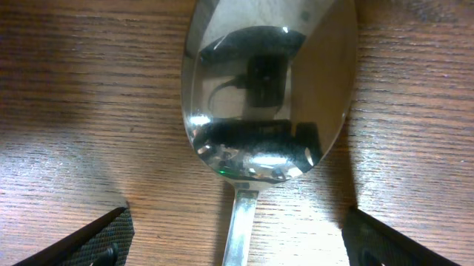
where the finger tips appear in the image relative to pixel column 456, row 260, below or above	above
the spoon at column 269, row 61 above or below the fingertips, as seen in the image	above
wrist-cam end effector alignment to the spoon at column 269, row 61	right by 0.01 m / up by 0.06 m
